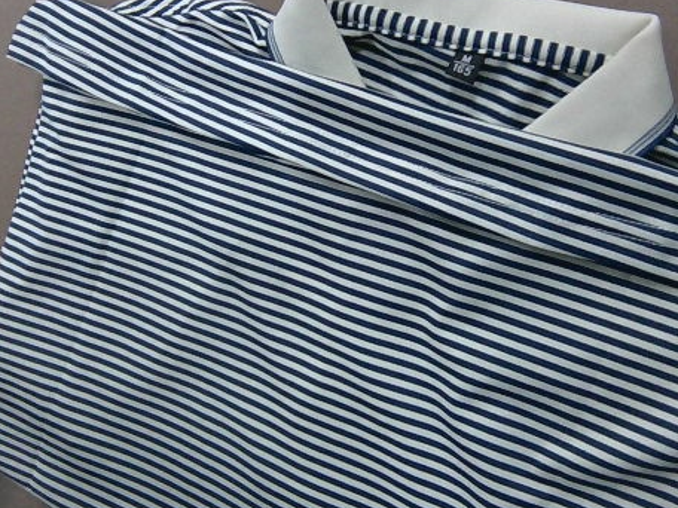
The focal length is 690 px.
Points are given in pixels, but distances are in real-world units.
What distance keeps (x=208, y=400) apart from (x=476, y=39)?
0.21 metres

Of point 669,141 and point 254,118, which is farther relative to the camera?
point 254,118

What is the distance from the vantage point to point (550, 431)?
27.5cm

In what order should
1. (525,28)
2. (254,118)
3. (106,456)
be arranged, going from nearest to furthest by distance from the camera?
1. (525,28)
2. (254,118)
3. (106,456)

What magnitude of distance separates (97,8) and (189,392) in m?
0.20

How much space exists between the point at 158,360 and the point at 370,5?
204 mm

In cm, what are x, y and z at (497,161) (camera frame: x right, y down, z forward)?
(6.3, -3.7, 27.3)

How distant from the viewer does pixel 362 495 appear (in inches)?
12.27

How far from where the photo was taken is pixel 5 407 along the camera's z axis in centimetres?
39.1

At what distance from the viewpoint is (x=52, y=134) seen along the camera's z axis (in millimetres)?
365

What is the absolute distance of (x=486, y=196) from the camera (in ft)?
0.90

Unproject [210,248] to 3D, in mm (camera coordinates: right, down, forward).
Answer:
(-63, -3, 336)

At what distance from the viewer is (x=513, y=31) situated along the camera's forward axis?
28.6cm

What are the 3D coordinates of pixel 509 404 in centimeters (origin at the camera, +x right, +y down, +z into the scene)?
(6.9, 6.1, 28.0)

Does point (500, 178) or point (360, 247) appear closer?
point (500, 178)

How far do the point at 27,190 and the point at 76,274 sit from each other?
0.05 metres

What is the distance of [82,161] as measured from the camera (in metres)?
0.36

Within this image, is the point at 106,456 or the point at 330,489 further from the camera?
the point at 106,456

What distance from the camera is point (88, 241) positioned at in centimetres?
36.5

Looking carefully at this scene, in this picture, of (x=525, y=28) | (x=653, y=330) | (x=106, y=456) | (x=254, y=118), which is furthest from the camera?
(x=106, y=456)

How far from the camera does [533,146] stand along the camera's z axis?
0.27 metres

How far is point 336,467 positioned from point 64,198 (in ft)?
0.65

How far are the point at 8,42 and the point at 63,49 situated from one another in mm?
87
